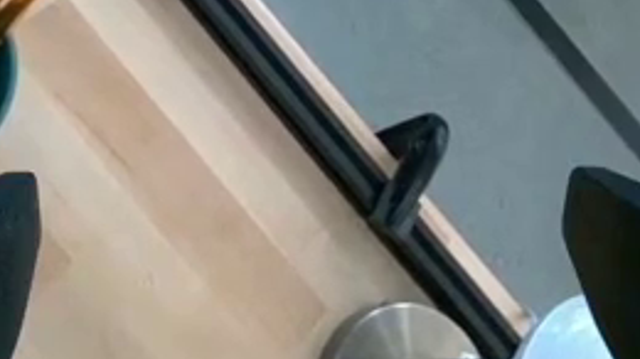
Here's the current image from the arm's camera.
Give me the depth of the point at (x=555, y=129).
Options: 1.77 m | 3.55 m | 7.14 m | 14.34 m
1.77 m
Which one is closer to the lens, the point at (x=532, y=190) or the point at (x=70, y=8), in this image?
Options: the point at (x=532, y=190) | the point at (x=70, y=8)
the point at (x=70, y=8)
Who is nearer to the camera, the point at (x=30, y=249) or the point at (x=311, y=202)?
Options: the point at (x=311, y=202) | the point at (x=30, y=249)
the point at (x=30, y=249)
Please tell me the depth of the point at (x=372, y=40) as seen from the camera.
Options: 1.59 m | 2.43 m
1.59 m
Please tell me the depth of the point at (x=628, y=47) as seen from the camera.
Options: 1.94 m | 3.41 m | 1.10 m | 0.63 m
1.94 m
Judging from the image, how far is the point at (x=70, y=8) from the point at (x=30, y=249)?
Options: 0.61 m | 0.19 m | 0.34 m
0.34 m
